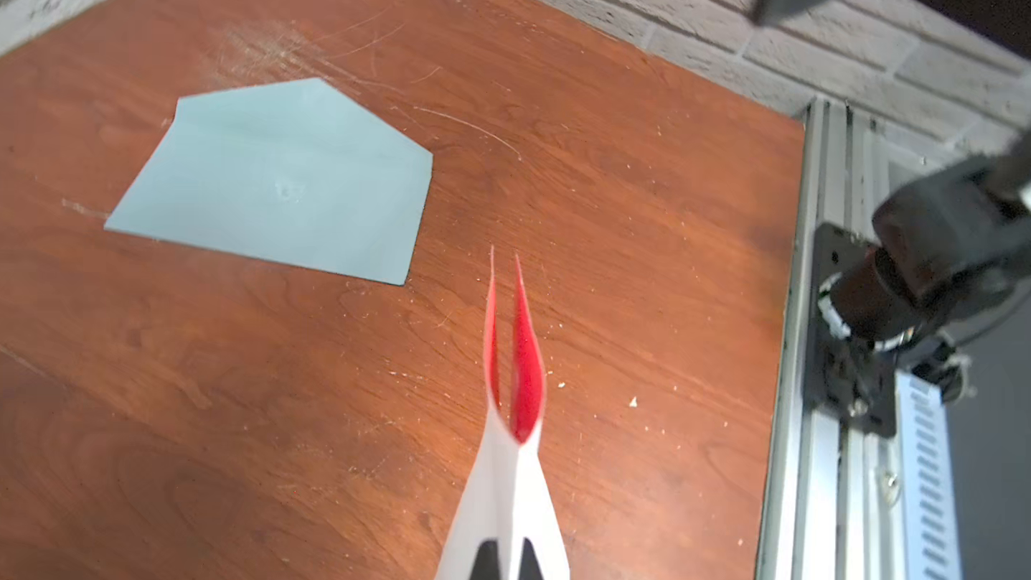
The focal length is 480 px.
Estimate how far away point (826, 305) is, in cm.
41.7
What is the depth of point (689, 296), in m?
0.422
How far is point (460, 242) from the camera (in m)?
0.406
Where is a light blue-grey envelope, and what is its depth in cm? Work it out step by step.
Pixel: (278, 174)
Edges: (159, 143), (425, 194)
Size in pixels = √((425 − 159)² + (194 − 143)²) = 271 px
Physical size ≈ 22.0 cm
Distance from the camera = focal length × physical size ÷ size in pixels = 480 × 22.0 ÷ 271 = 39.0 cm
